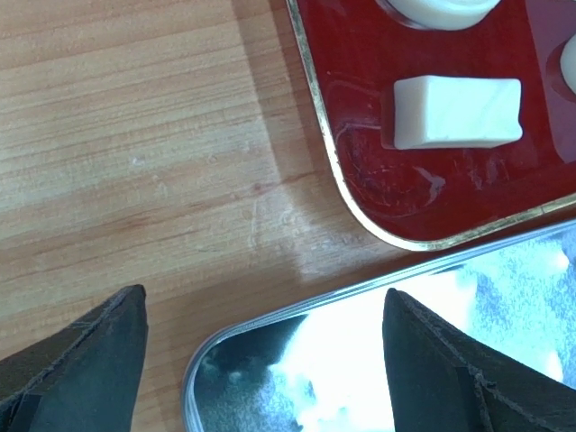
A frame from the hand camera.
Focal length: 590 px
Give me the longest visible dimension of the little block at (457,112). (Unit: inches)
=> 1.5
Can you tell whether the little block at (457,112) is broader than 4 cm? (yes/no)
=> No
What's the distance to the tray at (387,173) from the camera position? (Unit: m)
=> 0.181
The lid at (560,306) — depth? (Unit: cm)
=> 20.3
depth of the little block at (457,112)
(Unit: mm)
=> 170
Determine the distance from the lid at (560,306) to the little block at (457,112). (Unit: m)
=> 0.083
